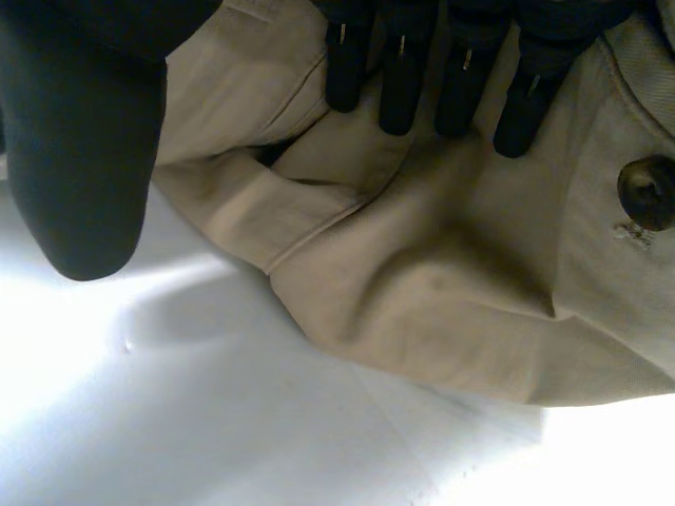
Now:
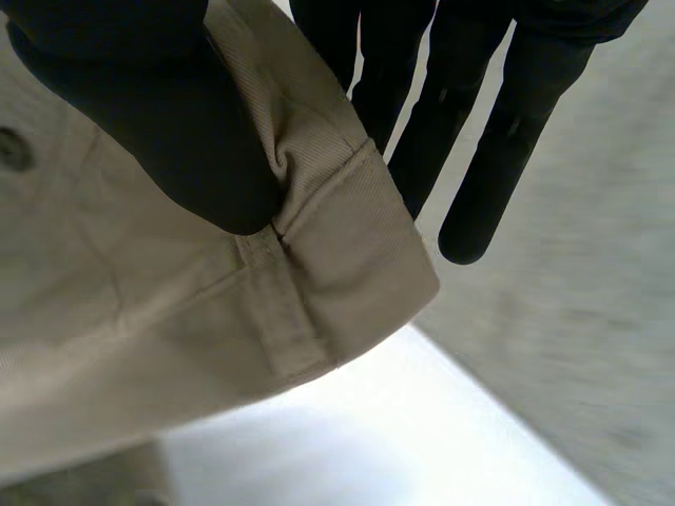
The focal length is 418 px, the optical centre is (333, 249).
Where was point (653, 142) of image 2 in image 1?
out of view
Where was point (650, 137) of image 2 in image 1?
out of view
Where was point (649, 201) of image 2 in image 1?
out of view
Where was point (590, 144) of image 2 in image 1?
out of view
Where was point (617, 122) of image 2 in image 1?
out of view
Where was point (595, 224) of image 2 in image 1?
out of view
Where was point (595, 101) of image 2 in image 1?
out of view
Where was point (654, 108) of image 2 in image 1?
out of view
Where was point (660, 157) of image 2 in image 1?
out of view
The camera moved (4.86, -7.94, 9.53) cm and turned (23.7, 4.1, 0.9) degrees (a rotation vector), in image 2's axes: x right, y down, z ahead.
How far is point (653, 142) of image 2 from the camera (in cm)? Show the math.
Match in image 1: out of view, so can't triangulate
Depth by eye ≈ 46.4 cm
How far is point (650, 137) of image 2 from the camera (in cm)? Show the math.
Match in image 1: out of view, so can't triangulate
Depth by eye ≈ 46.6 cm
